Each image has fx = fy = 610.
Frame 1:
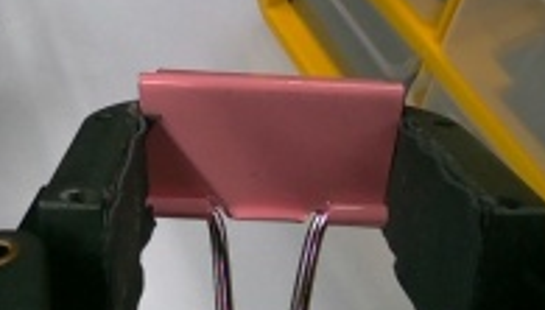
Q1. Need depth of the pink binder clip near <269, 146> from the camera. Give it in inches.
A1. 3.4 in.

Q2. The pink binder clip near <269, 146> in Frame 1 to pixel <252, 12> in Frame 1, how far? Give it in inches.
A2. 13.4 in.

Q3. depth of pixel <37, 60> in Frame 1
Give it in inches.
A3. 15.1 in.

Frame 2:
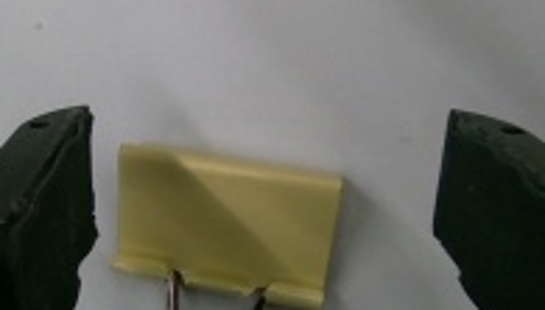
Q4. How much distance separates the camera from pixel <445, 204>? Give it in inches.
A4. 3.9 in.

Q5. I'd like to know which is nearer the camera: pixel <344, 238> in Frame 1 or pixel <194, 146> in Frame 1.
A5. Pixel <194, 146> in Frame 1.

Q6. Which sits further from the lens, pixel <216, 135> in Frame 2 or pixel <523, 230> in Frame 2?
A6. Pixel <216, 135> in Frame 2.

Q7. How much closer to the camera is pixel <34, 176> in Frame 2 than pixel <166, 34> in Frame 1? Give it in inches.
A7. 12.8 in.

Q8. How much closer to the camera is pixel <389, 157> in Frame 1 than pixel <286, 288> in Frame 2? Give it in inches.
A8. 1.4 in.

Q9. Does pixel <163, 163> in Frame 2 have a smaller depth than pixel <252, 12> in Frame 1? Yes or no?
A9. Yes.

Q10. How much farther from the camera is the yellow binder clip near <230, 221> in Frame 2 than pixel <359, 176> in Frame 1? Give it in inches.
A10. 1.2 in.

